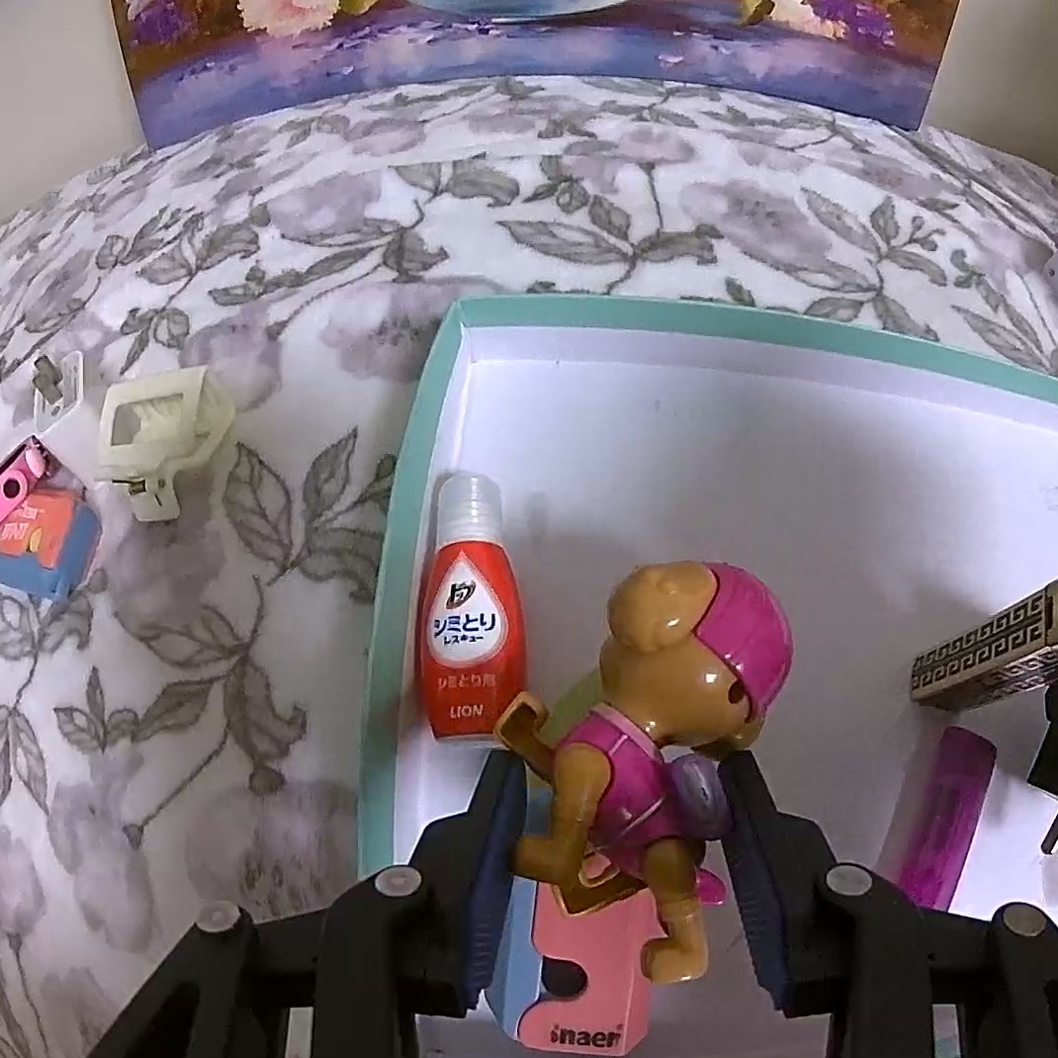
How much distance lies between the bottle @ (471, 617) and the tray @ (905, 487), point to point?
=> About 15.3 cm, straight-line.
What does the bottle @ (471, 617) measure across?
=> It measures about 2.7 cm.
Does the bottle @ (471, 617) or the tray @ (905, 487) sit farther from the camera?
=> Farther: the tray
